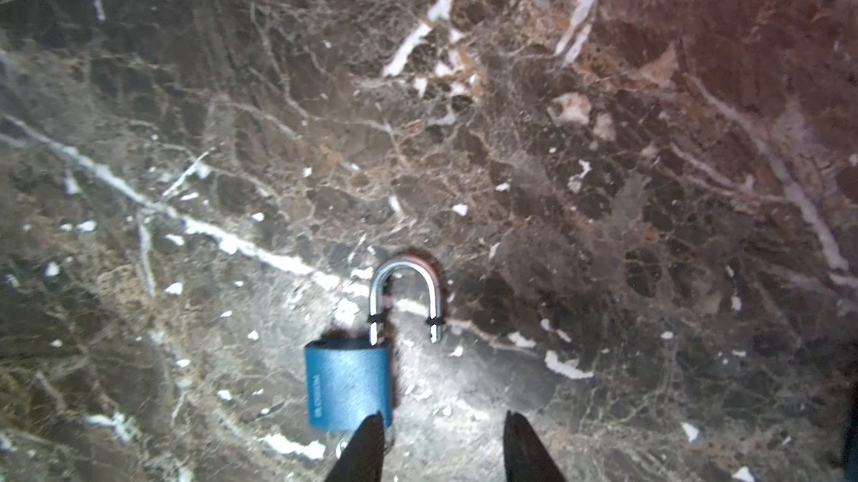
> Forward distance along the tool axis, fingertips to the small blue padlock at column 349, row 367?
Around 3.9 centimetres
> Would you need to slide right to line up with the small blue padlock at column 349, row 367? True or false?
False
